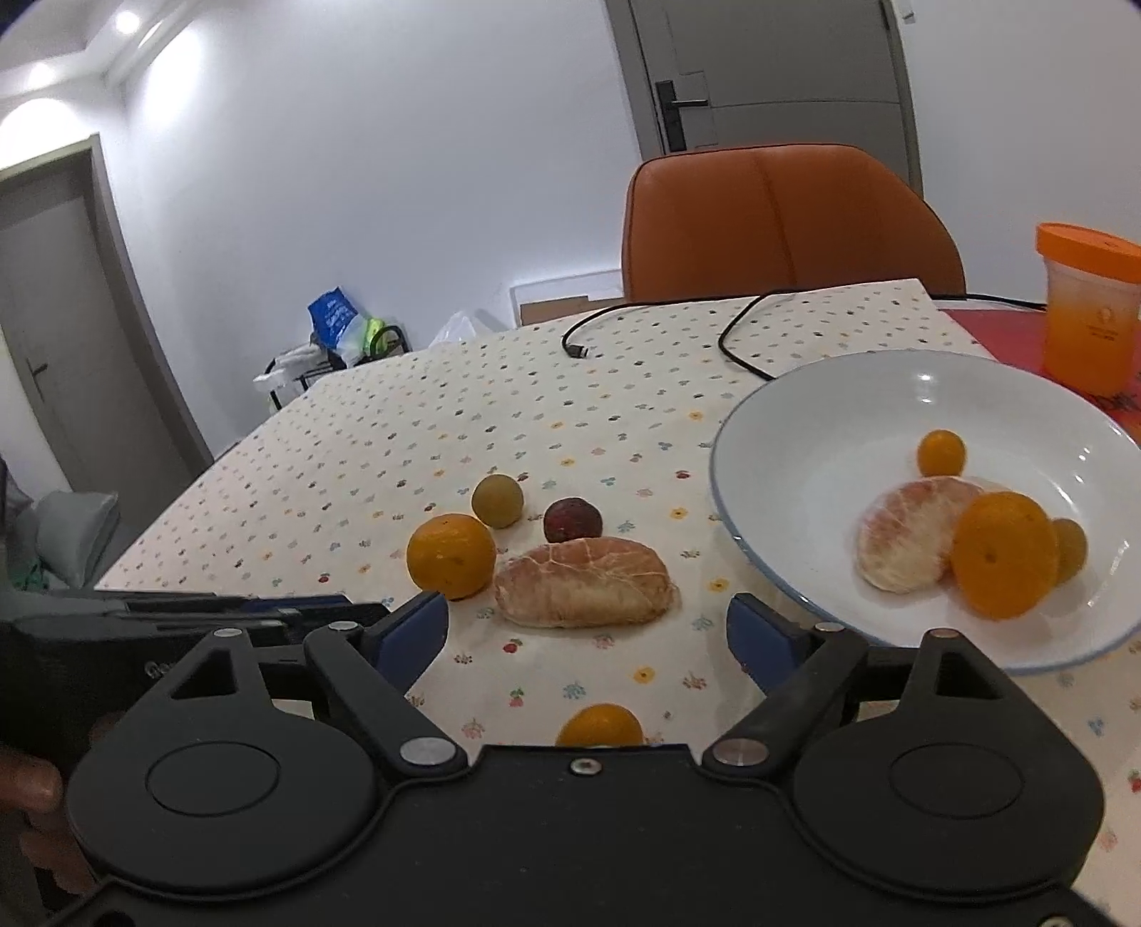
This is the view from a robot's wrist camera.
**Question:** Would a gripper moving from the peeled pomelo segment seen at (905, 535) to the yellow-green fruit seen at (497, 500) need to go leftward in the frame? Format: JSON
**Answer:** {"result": "yes"}

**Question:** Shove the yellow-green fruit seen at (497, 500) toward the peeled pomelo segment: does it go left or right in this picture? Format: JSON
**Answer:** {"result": "right"}

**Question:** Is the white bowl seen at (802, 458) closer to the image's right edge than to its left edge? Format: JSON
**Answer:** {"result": "yes"}

